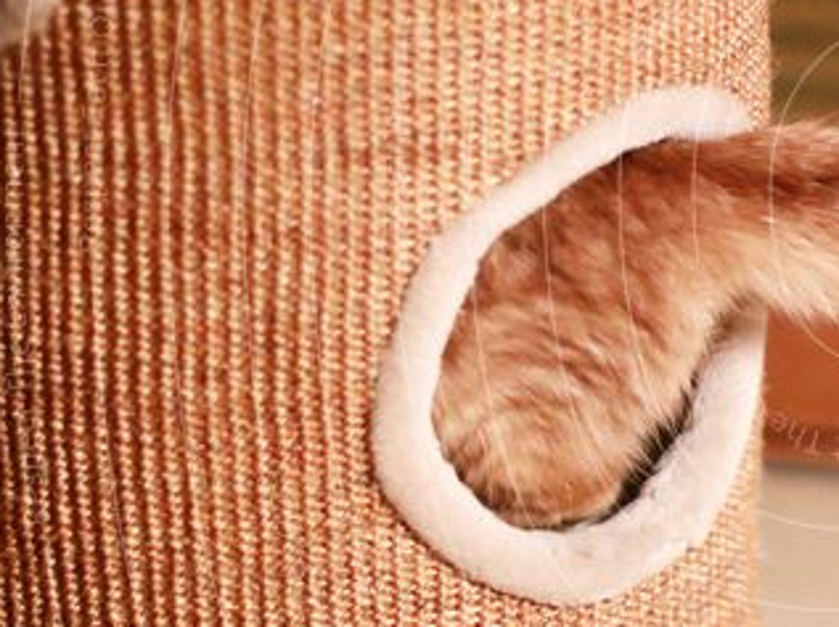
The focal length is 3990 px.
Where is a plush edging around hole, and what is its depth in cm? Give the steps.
Pixel: (673, 474)
Endpoints: (525, 596), (615, 109)
Size in pixels = √((615 - 525)² + (596 - 109)²) = 495 px
Actual size ≈ 20.1 cm
Depth = focal length × actual size / size in pixels = 3990 × 20.1 / 495 = 162.0 cm
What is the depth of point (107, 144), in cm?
155.9
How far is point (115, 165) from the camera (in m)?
1.562
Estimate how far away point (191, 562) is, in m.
1.605
